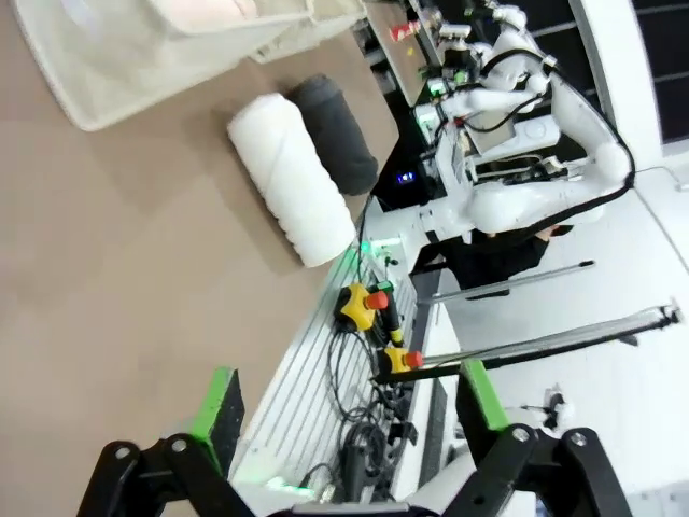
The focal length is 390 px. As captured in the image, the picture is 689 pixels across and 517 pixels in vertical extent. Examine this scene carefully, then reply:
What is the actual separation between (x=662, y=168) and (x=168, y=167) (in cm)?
470.2

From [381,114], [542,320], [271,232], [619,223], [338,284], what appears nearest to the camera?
[271,232]

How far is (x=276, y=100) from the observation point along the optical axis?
414 millimetres

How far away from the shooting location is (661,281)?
2243 millimetres

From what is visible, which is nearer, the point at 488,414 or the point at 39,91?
the point at 488,414

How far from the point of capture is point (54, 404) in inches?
8.11

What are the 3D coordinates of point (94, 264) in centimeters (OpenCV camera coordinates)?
(-19.6, -0.1, 26.2)

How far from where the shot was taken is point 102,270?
26.8 centimetres

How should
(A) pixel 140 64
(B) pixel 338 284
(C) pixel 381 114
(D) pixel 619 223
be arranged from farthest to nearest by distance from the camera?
(D) pixel 619 223, (C) pixel 381 114, (B) pixel 338 284, (A) pixel 140 64

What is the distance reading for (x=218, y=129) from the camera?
42.0 centimetres

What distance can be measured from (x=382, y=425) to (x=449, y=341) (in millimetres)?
597

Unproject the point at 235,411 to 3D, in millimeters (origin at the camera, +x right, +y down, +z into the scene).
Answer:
(-39, 52, 127)

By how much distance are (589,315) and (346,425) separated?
2.37m

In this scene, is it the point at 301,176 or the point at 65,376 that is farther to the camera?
the point at 301,176

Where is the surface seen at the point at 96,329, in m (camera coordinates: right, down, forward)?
(-0.188, 0.048, 0.252)

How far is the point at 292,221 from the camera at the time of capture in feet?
1.50

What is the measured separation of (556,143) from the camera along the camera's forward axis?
12.380 feet

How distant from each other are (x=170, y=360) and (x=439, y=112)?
6.159ft

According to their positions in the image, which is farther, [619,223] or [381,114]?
[619,223]

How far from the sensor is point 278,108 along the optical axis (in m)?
0.41

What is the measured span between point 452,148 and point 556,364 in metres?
1.55

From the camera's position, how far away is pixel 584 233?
303.5 cm

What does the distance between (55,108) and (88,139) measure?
0.04m
